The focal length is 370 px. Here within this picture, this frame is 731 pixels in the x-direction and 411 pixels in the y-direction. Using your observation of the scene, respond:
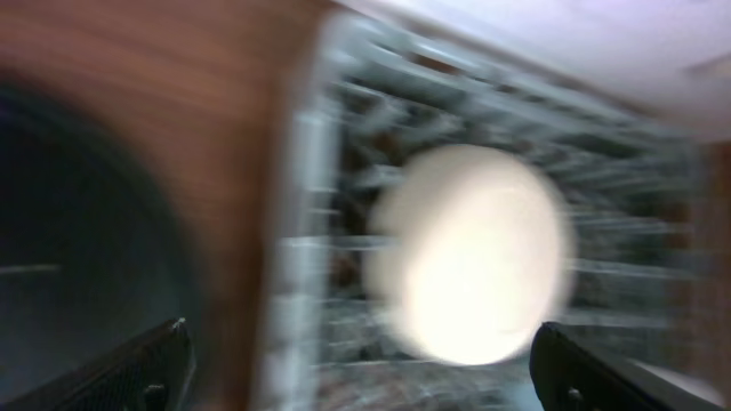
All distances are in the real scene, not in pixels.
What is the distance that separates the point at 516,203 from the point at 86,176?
33.0 cm

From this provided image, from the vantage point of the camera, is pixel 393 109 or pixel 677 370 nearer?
pixel 393 109

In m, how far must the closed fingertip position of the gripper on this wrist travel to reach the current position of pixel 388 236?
0.184

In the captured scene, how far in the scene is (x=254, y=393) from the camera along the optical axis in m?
0.309

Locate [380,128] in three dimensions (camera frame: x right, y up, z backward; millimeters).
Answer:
(18, 74, -363)

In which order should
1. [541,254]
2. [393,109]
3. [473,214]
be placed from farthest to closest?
[393,109], [541,254], [473,214]

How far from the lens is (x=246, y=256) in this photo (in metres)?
0.316

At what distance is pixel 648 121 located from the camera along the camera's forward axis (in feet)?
1.402

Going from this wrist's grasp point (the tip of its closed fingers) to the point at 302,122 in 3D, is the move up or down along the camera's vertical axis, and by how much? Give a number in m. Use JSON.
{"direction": "up", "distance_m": 0.096}

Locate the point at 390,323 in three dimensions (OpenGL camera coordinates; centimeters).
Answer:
(2.2, -9.4, -29.2)

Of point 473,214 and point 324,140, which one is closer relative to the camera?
point 324,140

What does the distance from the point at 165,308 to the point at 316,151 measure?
6.76 inches

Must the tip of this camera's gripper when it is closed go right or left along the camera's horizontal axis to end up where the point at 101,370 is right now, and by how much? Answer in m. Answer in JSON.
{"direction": "left", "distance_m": 0.046}

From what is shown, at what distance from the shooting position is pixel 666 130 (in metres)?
0.443

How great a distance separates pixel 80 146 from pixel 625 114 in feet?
1.687

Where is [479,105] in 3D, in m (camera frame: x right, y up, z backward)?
(0.119, 0.101, -0.377)

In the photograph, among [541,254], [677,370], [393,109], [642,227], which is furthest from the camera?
[642,227]

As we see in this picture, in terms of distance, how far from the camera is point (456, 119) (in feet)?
1.316

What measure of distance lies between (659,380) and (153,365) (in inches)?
3.83

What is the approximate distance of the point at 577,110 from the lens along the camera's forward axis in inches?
14.74

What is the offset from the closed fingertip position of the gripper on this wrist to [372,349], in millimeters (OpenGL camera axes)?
(10, -99, -245)

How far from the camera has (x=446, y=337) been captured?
28.1cm

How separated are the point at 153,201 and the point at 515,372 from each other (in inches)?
14.78

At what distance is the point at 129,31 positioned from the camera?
0.292 metres

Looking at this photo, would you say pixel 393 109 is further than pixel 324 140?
Yes

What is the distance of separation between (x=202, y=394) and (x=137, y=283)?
10.2 centimetres

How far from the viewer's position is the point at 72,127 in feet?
0.863
